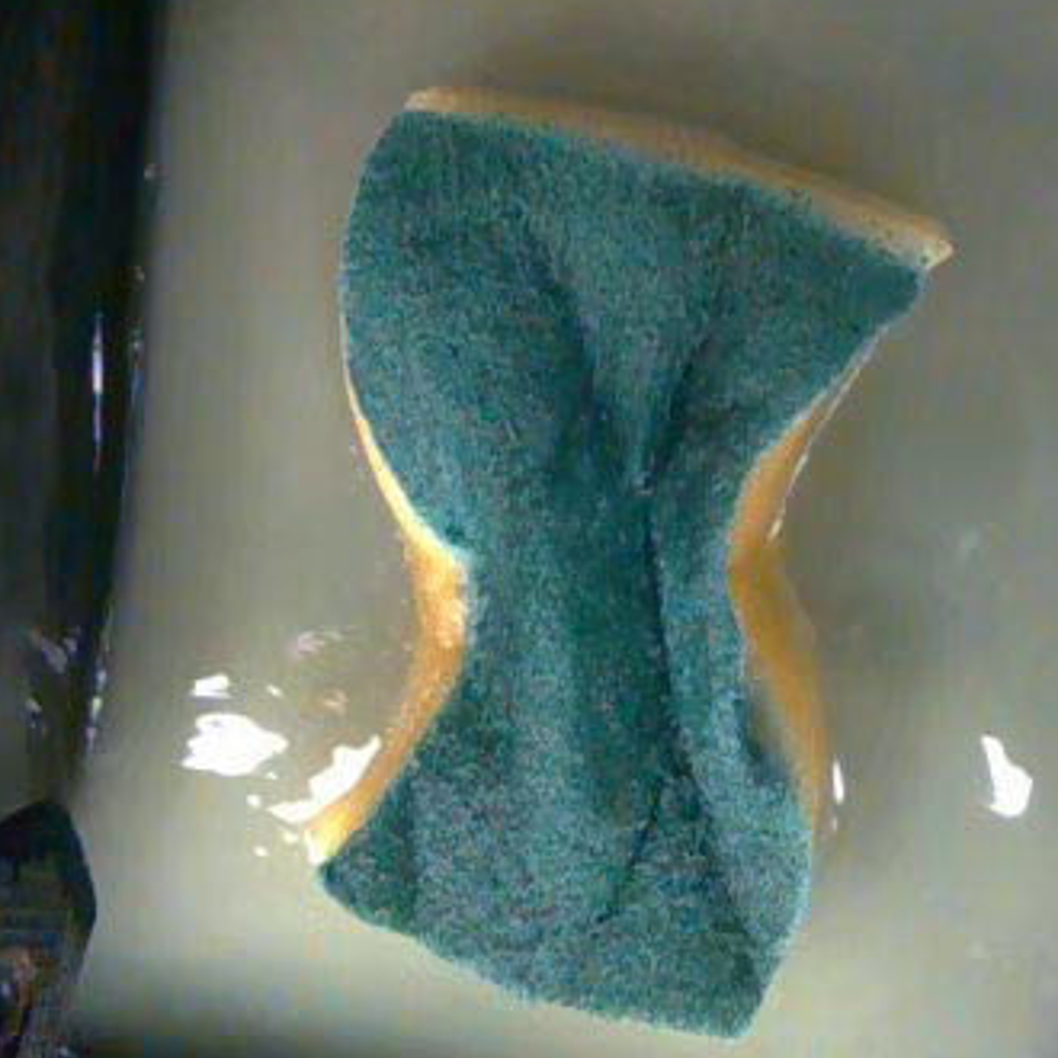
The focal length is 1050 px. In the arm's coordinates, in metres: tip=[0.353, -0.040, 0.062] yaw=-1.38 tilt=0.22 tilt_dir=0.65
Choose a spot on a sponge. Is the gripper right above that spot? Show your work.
Sponge: pixel (623, 293)
Spot straight below the gripper: (637, 685)
Gap right in the image ≈ -0.002 m
Gap up in the image ≈ 0.048 m
Image right, in the arm's axes = (cos(yaw), sin(yaw)) = (cos(-1.38), sin(-1.38)) = (0.190, -0.982)
Image up, in the arm's axes = (-sin(yaw), cos(yaw)) = (0.982, 0.190)
Move = gap right · image right + gap up · image up = -0.002 · (0.190, -0.982) + 0.048 · (0.982, 0.190) = (0.047, 0.011) m
New position = tip + move = (0.353, -0.040) + (0.047, 0.011) = (0.400, -0.029) m
Length of the move = √(0.047² + 0.011²) = 0.048 m
Lined up (within 0.02 m)? 0.048 ≥ 0.02, so no
